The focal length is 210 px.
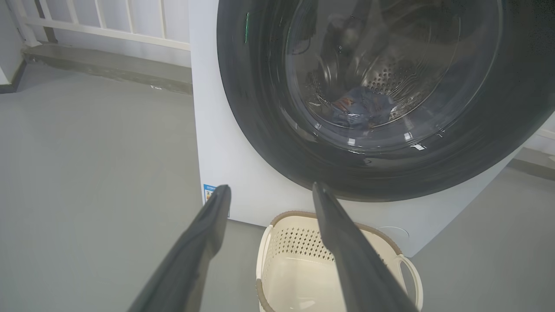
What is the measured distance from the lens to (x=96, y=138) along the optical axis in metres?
0.790

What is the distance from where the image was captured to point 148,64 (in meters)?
1.221

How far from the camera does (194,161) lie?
0.773m

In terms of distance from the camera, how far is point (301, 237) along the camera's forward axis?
1.718 feet

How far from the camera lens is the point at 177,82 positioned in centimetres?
113.7

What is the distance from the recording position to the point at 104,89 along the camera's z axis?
3.605ft

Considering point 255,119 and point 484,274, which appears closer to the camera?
point 255,119

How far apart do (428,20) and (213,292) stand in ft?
2.055

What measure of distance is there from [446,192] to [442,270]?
1.032ft

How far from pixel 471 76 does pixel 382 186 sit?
0.218m

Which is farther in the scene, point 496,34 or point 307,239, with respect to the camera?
point 307,239

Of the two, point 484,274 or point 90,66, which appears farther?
point 90,66

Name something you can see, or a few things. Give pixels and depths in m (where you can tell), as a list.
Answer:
- washing machine door [260, 108]: 0.348 m
- white railing [99, 22]: 1.066 m
- clothes [360, 110]

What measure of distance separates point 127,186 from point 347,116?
0.661 meters

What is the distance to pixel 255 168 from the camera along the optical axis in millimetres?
454

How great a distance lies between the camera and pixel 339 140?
0.406 meters

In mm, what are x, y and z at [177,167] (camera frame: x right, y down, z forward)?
(-358, 2, 737)

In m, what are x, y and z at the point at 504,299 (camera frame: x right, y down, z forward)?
(0.614, 0.363, 0.534)
